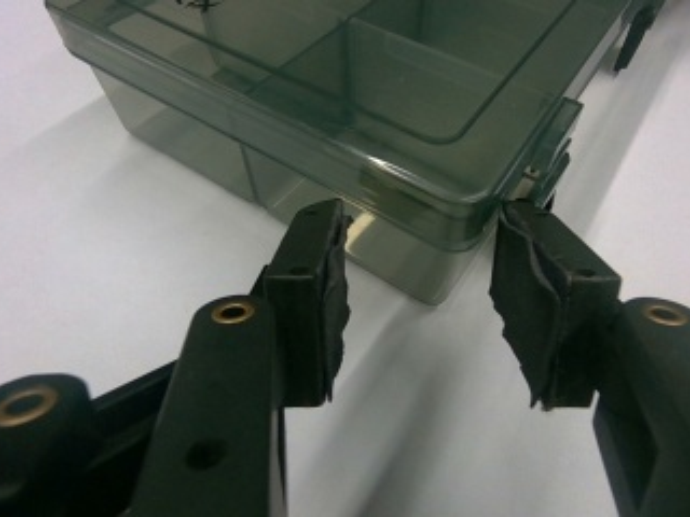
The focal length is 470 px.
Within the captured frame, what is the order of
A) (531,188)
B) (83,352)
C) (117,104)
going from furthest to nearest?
1. (117,104)
2. (83,352)
3. (531,188)

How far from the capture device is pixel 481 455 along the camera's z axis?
0.351 feet

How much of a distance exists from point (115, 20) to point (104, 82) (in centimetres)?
2.7

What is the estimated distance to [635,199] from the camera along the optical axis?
0.152 m

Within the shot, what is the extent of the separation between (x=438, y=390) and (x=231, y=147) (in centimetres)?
8.5

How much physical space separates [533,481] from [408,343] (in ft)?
0.144

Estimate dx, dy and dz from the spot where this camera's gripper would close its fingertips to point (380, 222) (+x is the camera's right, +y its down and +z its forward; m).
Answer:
(-0.011, -0.011, 0.004)

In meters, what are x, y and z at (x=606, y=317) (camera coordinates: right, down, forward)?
(0.041, 0.009, 0.069)

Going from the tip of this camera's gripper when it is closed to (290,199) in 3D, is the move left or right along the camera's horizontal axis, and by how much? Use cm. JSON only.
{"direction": "left", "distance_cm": 3.5}

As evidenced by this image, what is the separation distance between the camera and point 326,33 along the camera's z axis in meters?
0.132

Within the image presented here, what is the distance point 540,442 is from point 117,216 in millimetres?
138

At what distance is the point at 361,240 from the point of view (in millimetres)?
126

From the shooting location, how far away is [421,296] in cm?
12.8

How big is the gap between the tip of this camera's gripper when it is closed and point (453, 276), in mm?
12

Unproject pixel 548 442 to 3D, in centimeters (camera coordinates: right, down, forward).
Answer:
(4.9, 4.4, 10.8)

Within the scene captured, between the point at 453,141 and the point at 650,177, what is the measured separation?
0.334ft

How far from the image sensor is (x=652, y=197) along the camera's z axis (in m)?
0.152

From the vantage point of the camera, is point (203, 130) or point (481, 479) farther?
point (203, 130)

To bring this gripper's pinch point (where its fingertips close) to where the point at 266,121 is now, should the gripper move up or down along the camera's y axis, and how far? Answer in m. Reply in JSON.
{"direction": "up", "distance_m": 0.034}

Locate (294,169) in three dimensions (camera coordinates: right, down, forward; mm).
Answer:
(-12, -22, 116)

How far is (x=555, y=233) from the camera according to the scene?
82mm

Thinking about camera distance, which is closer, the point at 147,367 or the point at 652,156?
the point at 147,367

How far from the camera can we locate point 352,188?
0.106 m

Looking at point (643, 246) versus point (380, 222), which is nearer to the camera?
point (380, 222)

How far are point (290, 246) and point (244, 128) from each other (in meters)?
0.045

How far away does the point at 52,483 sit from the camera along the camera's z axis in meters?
0.053

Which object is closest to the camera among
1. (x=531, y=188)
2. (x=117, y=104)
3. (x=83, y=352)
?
(x=531, y=188)
